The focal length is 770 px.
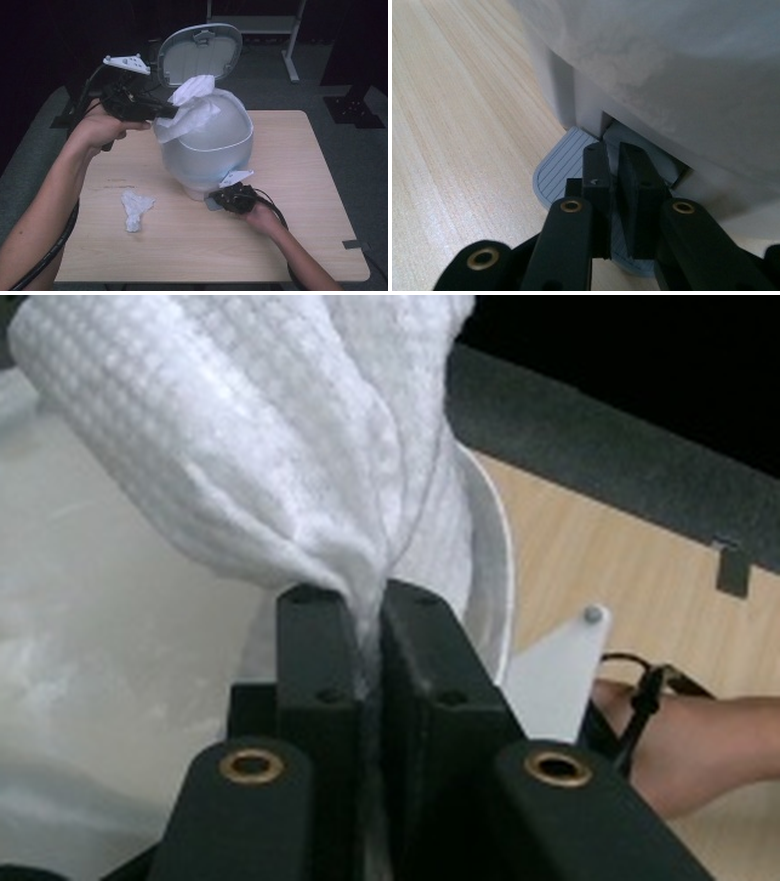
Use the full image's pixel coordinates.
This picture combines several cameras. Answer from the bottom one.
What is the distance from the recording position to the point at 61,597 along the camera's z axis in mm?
323

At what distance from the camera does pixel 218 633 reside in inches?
13.79

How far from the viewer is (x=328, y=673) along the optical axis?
8.4cm

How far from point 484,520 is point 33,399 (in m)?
0.172

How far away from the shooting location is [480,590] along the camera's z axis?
25.0 cm

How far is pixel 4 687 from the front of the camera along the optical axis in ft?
0.991

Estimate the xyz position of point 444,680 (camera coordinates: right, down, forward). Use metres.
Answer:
(0.006, 0.010, 0.084)

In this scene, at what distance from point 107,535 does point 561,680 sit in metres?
0.197

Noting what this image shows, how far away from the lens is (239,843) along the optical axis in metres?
0.059

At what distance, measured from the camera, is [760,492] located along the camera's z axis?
66.58 inches

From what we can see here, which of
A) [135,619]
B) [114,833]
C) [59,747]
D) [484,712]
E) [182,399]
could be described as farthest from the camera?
[135,619]

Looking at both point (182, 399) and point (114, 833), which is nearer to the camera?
point (182, 399)

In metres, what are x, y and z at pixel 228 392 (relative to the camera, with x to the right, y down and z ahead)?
(-0.025, -0.030, 0.115)

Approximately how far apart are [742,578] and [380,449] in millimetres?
542

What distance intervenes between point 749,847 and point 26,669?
409 mm

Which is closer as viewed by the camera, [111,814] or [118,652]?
[111,814]

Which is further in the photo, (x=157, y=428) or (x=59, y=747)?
(x=59, y=747)

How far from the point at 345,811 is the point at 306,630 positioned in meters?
0.023

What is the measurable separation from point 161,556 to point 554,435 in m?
1.487

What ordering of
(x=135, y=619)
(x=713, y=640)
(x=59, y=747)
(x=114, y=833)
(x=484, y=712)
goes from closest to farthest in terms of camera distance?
(x=484, y=712) → (x=114, y=833) → (x=59, y=747) → (x=135, y=619) → (x=713, y=640)

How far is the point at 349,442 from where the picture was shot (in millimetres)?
115

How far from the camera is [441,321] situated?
0.415 ft

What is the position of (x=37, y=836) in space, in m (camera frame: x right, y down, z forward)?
(-0.084, 0.059, 0.173)
